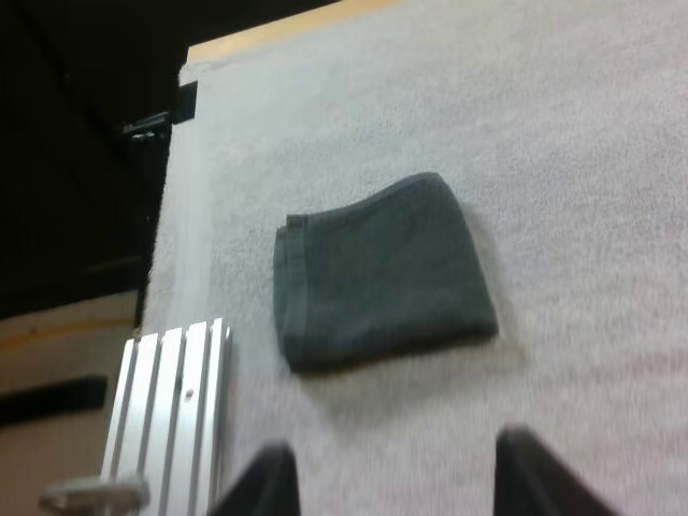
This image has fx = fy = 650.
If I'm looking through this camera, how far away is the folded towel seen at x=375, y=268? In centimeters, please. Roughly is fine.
Roughly 46 cm
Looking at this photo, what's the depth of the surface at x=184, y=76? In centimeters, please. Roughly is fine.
Roughly 70 cm
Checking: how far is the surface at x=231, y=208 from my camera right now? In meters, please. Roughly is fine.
Roughly 0.56 m
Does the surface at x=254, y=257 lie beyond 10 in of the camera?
Yes
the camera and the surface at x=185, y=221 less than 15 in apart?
No
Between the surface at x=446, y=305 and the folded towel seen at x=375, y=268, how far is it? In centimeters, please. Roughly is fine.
Roughly 6 cm
